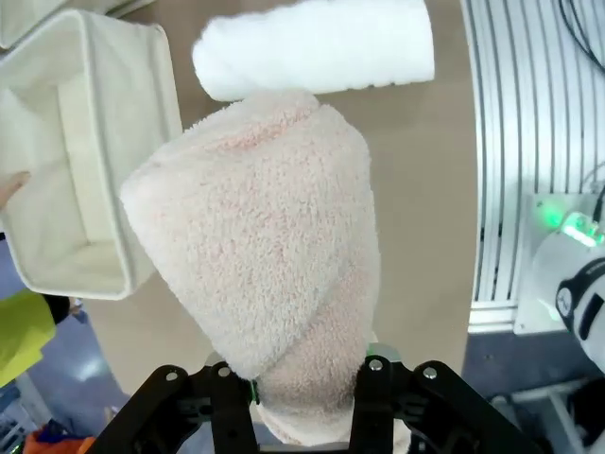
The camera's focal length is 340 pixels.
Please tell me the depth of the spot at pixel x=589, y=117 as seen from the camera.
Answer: Close to 37.1 cm.
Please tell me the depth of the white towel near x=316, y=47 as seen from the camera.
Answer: Close to 24.9 cm.
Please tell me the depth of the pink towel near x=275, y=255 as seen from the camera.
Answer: Close to 8.7 cm.
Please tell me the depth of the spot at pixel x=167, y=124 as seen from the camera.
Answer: Close to 33.9 cm.
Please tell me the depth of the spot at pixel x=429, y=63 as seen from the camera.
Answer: Close to 24.3 cm.
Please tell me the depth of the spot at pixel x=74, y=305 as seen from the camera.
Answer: Close to 174.8 cm.
